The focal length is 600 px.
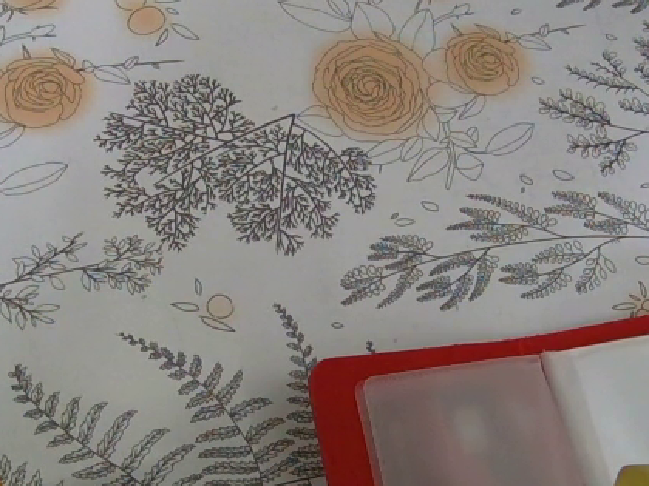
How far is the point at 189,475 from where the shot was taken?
150 millimetres

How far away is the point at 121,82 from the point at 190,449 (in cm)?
11.6

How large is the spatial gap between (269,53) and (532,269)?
11.0 cm

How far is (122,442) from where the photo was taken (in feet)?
0.495

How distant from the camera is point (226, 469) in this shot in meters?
0.152

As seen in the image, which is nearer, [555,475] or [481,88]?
[555,475]

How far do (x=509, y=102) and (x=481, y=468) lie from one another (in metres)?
0.122

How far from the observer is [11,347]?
156 mm

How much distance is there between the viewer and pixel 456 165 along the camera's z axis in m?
0.198

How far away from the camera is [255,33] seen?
0.677 feet

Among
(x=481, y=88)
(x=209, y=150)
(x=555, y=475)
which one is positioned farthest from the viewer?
(x=481, y=88)

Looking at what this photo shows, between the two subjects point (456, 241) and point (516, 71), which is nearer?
point (456, 241)

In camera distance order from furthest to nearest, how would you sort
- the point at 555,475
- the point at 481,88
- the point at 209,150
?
the point at 481,88, the point at 209,150, the point at 555,475

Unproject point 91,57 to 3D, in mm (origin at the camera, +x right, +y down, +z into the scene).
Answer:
(-75, -60, 194)

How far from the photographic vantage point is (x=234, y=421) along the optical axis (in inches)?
6.18

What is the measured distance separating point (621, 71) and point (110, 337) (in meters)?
0.196

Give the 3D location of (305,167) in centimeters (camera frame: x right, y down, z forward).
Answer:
(-0.6, -2.3, 18.9)

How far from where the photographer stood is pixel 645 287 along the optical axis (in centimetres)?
19.0

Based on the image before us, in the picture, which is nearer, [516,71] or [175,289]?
[175,289]

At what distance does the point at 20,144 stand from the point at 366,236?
0.354 ft

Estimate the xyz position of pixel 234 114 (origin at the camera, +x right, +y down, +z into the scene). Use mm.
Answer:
(-29, -40, 193)

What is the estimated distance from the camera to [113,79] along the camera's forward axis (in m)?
0.192
